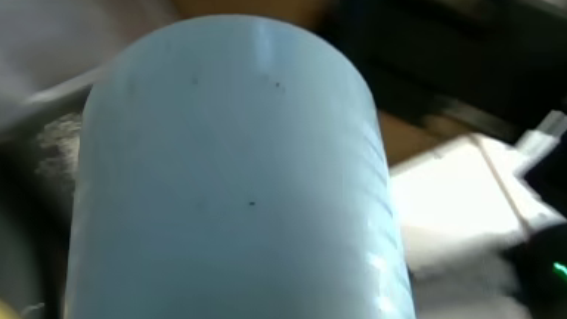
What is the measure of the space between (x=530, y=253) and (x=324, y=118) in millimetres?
370

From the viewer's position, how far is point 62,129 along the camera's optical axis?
0.540 m

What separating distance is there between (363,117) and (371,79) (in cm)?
13.3

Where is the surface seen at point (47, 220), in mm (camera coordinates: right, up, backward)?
(-231, -60, -450)

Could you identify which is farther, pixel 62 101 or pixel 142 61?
pixel 62 101

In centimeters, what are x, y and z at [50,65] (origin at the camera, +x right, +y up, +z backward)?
(-28.6, 11.5, -57.3)

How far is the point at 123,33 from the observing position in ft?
2.250

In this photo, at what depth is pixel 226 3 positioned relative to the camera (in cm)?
88.5

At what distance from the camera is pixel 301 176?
79 millimetres

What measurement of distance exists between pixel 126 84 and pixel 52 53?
0.573m

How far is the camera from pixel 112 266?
7.1 centimetres

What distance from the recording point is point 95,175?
3.28 inches

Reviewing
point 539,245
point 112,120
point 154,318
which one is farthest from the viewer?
point 539,245

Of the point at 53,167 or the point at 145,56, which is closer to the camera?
the point at 145,56

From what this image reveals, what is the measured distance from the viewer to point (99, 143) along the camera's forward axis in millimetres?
86

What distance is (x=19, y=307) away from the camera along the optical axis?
0.403m

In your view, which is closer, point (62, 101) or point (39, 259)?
point (39, 259)

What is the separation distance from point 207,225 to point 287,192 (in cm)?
1.4

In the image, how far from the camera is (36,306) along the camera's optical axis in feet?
1.363

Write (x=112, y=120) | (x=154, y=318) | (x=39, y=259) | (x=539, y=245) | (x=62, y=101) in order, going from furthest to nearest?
(x=62, y=101)
(x=39, y=259)
(x=539, y=245)
(x=112, y=120)
(x=154, y=318)

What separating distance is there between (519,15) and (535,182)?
0.068 meters

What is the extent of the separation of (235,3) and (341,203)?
0.856 m

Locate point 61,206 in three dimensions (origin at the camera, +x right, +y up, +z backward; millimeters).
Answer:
(-225, -47, -466)
